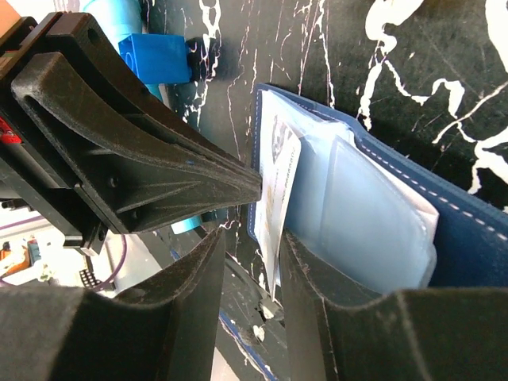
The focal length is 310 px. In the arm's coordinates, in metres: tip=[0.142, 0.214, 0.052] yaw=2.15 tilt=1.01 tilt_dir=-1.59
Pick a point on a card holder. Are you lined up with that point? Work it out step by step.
Card holder: pixel (471, 232)
Where the gripper would land if it went straight down: (281, 224)
Gap right in the image: about 0.079 m
Gap up in the image: about 0.026 m (measured in the arm's xy plane; from this camera angle, the point appears below the landing spot)
Image right, in the arm's axes = (cos(yaw), sin(yaw)) = (cos(2.15), sin(2.15)) = (-0.547, 0.837)
Image up, in the arm's axes = (-sin(yaw), cos(yaw)) = (-0.837, -0.547)
Move = gap right * image right + gap up * image up = 0.079 * (-0.547, 0.837) + 0.026 * (-0.837, -0.547) = (-0.065, 0.052) m
New position = tip + move = (0.142, 0.214) + (-0.065, 0.052) = (0.077, 0.266) m
Length of the move = sqrt((-0.065)^2 + 0.052^2) = 0.083 m
Lined up (within 0.02 m)? 0.083 >= 0.02, so no
